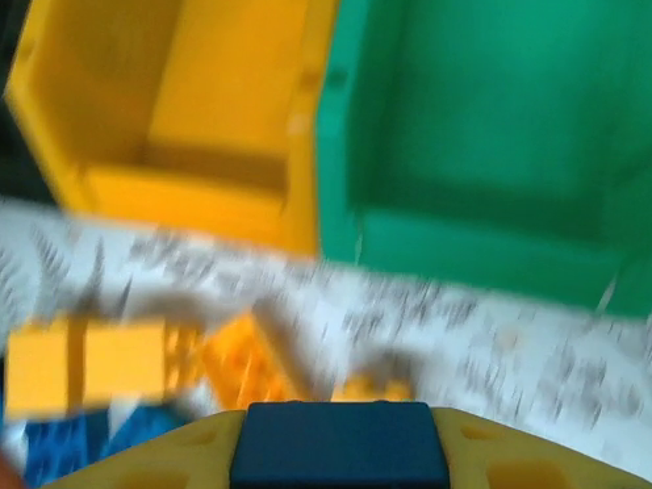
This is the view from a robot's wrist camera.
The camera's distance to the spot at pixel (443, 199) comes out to 22.7 cm.
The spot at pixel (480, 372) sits 21.7 cm from the camera.
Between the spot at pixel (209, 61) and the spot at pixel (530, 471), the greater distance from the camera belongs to the spot at pixel (209, 61).
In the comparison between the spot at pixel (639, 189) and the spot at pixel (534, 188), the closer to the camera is the spot at pixel (639, 189).
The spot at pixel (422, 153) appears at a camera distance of 23.1 cm.
